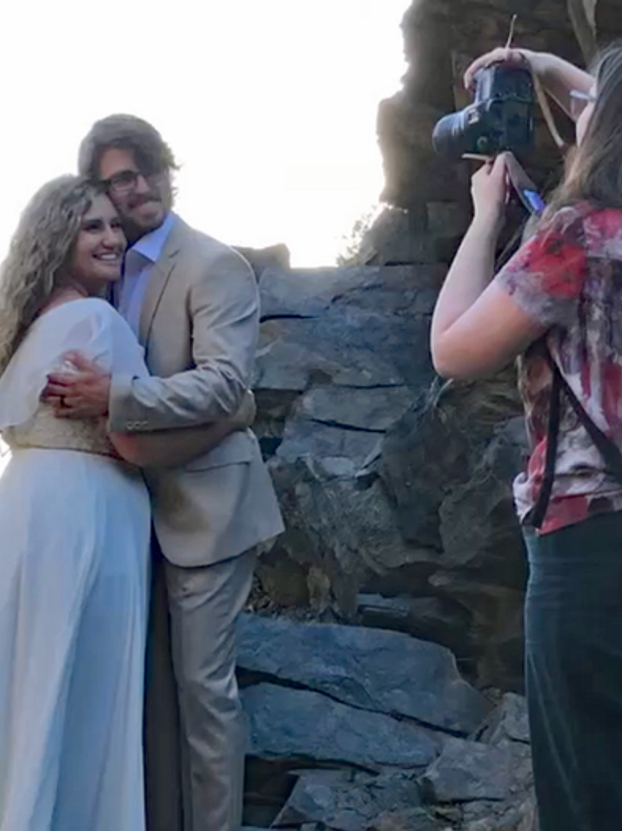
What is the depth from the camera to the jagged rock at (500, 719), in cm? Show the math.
Edges: (503, 693), (503, 742)
Real size parallel to the image plane: about 18.5 cm
Size in the image = 742 - 693 = 49 px
Focal length: about 1300 px
Distance = focal length * real size / size in the image = 1300 * 18.5 / 49 = 490.8 cm
